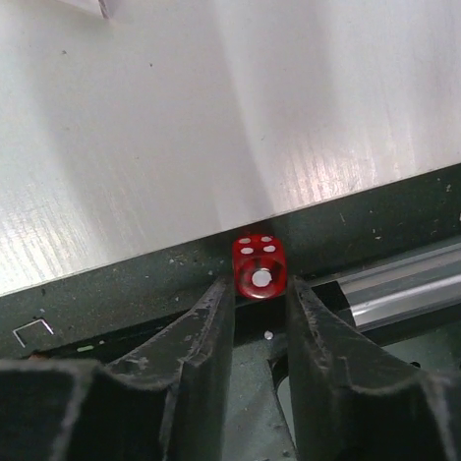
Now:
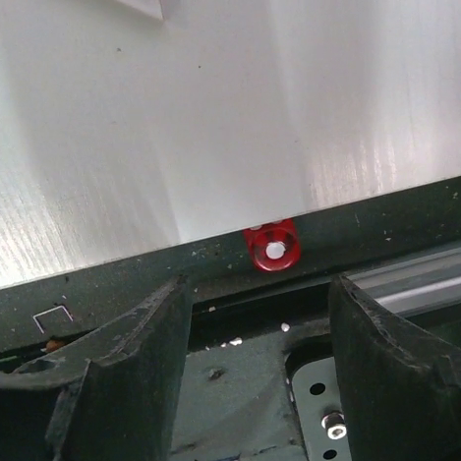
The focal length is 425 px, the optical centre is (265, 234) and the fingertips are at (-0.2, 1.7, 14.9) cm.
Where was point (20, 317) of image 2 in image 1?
[0, 332]
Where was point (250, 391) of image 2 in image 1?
[238, 402]
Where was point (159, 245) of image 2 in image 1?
[134, 253]
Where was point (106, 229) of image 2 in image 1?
[75, 239]
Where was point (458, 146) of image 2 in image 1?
[443, 135]
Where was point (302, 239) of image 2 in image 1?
[284, 243]
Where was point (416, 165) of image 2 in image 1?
[397, 157]
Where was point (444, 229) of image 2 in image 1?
[439, 225]
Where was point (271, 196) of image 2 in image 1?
[242, 197]
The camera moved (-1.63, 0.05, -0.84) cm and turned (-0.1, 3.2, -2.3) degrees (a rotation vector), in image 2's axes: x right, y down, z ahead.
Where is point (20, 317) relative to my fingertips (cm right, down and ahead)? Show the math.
In image 1: (0, 332)
Lens distortion: small
Corrected for the turn = (0, 332) rotated by (0.1, -3.2, 2.3) degrees = (-38, 323)
Shift in x = -38 - 20 = -58 px
Pixels from centre = -38 - 265 = -303 px
Depth = (focal length × move right - pixels from centre × move ahead) / shift = (425 × (-1.63) - (-303) × (-0.84)) / (-58) = (-692.75 - 254.52) / (-58) = -947.27 / (-58) = 16.3 cm
Right of the camera = (x - centre x) × depth / focal length = (20 - 265) × 16.3 / 425 = -9.4 cm
Down from the camera = (y - centre y) × depth / focal length = (317 - 234) × 16.3 / 425 = 3.2 cm
From the fingertips = (right, down, depth) - fingertips = (-9.4, 3.2, 16.3) - (-0.2, 1.7, 14.9) = (-9.2, 1.5, 1.4) cm
Between the fingers? no
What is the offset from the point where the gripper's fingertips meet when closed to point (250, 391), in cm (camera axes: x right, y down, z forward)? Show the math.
In image 1: (238, 402)
Lens distortion: small
Corrected for the turn = (238, 402) rotated by (0.1, -3.2, 2.3) degrees = (207, 400)
Shift in x = 207 - 250 = -43 px
Pixels from centre = 207 - 265 = -58 px
Depth = (focal length × move right - pixels from centre × move ahead) / shift = (425 × (-1.63) - (-58) × (-0.84)) / (-43) = (-692.75 - 48.72) / (-43) = -741.47 / (-43) = 17.2 cm
Right of the camera = (x - centre x) × depth / focal length = (250 - 265) × 17.2 / 425 = -0.6 cm
Down from the camera = (y - centre y) × depth / focal length = (391 - 234) × 17.2 / 425 = 6.4 cm
From the fingertips = (right, down, depth) - fingertips = (-0.6, 6.4, 17.2) - (-0.2, 1.7, 14.9) = (-0.4, 4.7, 2.3) cm
Between the fingers? no
